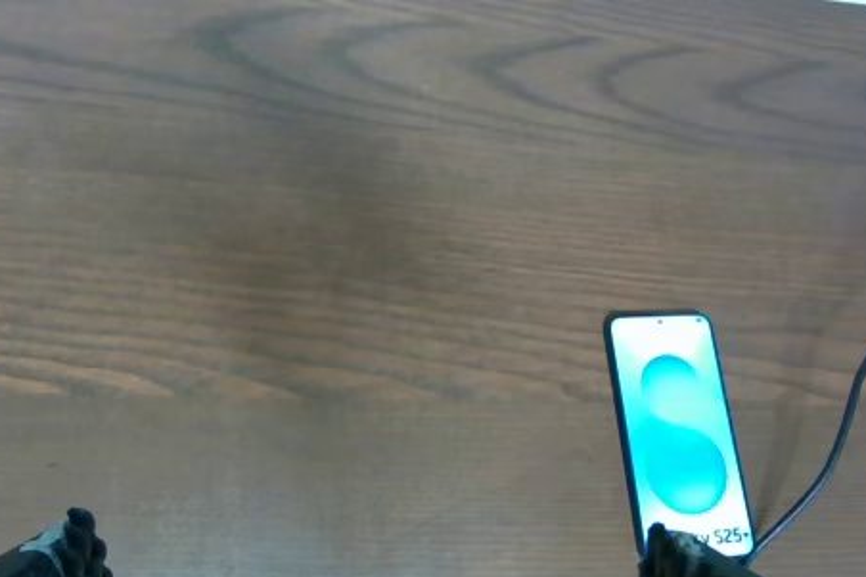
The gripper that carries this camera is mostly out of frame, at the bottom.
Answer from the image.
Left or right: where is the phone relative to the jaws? right
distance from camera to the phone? 40.0 cm
